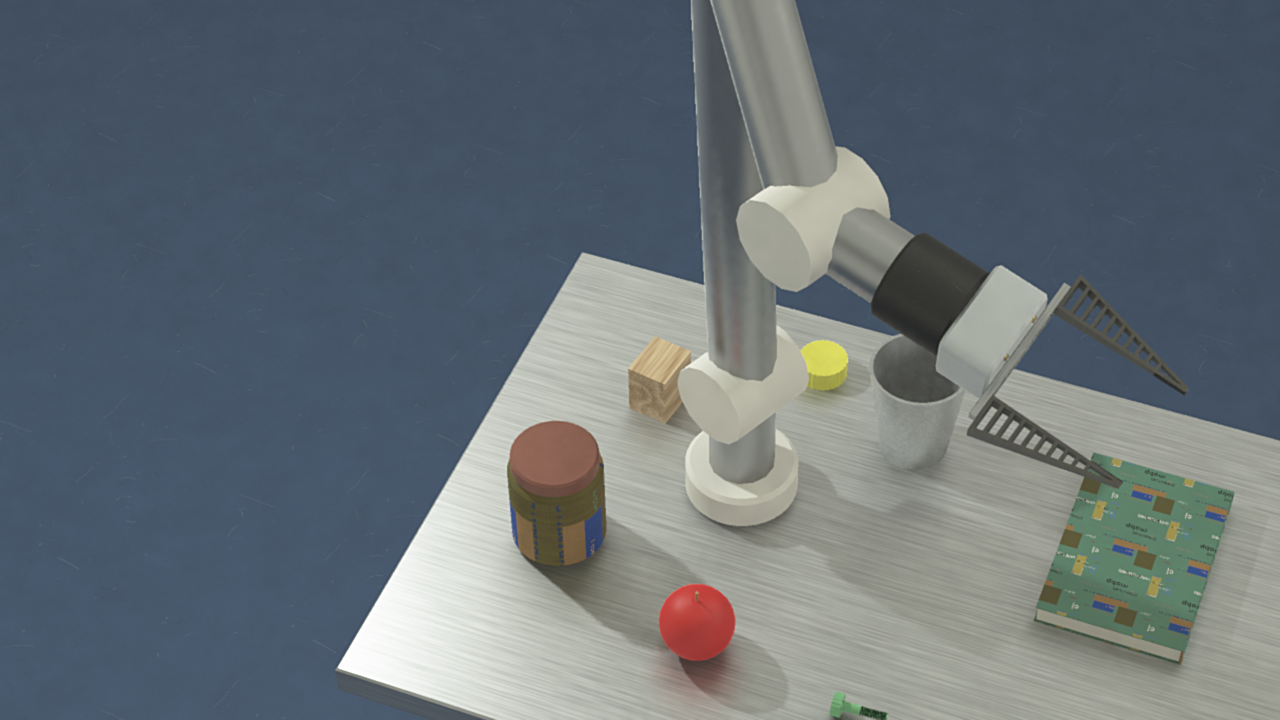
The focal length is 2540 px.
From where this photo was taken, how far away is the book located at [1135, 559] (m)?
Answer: 2.09 m
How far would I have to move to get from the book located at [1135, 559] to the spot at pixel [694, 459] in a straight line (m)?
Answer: 0.37 m
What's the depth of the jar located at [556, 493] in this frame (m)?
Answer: 2.05 m
